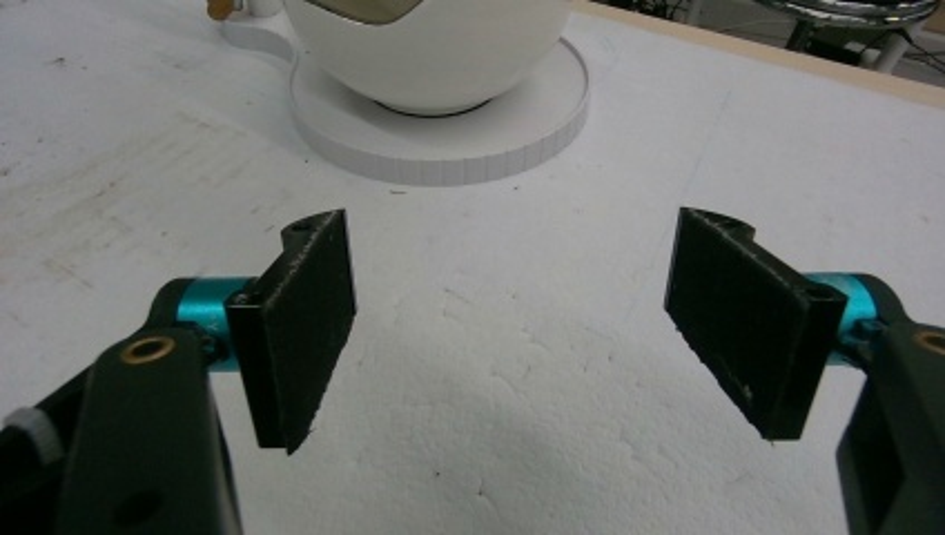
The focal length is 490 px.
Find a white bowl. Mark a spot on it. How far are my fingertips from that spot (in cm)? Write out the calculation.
Where the fingertips would meet: pixel (510, 295), depth ~ 11.2 cm
White bowl: pixel (435, 61), depth ~ 19.1 cm
Ahead = object depth - fingertip depth = 19.1 - 11.2 = 7.9 cm
Right of the fingertips ~ -2.3 cm
Down from the fingertips ~ -8.8 cm
Distance = sqrt(ahead**2 + right**2 + down**2) = sqrt(7.9**2 + (-2.3)**2 + (-8.8)**2) = 12.0 cm
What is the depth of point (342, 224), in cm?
11.1
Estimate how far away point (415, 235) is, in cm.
20.6
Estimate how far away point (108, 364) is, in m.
0.065
